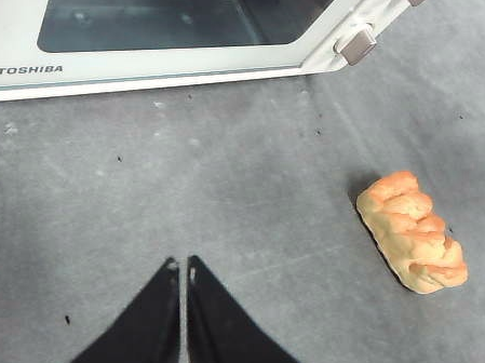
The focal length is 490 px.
Question: width of the bread?
[1] 2.7 cm [2] 5.8 cm
Answer: 2

Question: Report the depth value at the bread.
[1] 93.1 cm [2] 41.2 cm [3] 61.9 cm
Answer: 2

